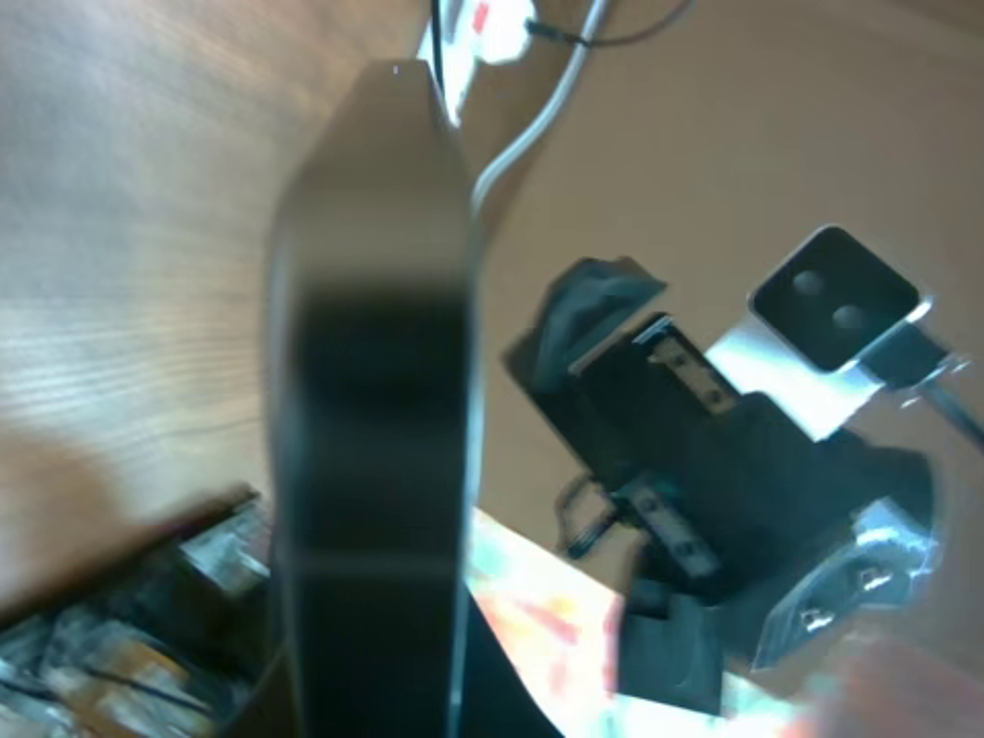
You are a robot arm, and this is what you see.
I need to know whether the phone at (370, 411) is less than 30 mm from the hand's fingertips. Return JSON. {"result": false}
